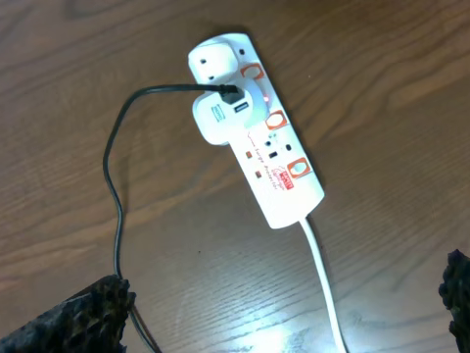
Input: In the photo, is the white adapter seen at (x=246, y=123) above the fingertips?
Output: yes
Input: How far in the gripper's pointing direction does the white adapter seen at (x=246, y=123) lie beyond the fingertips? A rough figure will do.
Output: 21 cm
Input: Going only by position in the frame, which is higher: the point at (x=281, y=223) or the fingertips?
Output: the point at (x=281, y=223)
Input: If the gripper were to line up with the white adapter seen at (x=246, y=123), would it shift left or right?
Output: left
